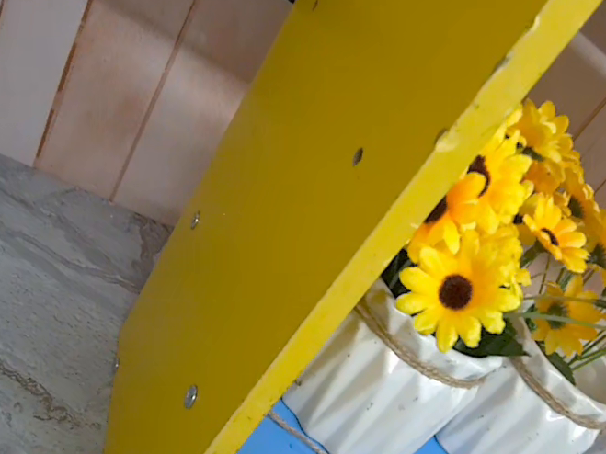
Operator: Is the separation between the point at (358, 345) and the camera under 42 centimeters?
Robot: yes
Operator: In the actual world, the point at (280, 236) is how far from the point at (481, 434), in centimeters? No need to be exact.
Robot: Just about 16 centimeters.
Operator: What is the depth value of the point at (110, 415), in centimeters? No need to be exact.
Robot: 40 centimeters.
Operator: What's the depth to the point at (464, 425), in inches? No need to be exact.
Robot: I'd estimate 13 inches.
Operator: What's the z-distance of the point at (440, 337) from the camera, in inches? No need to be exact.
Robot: The depth is 8 inches.
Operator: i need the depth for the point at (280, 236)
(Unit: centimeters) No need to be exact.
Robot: 25 centimeters from the camera.
